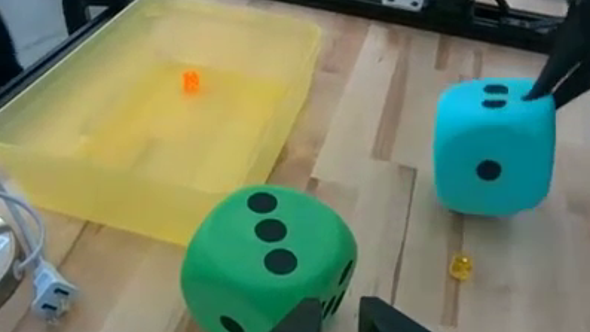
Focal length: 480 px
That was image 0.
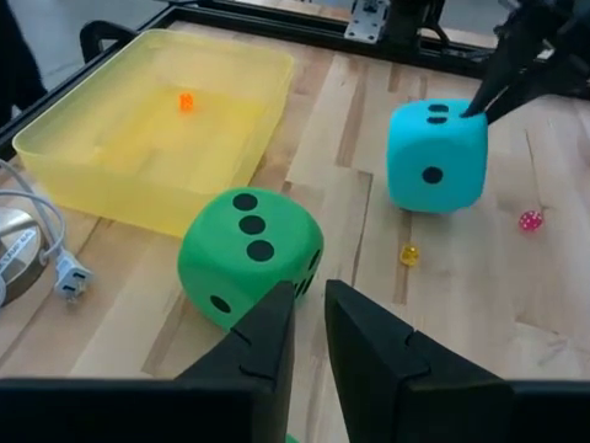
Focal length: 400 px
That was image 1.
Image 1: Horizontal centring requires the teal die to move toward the left.
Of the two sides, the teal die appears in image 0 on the right.
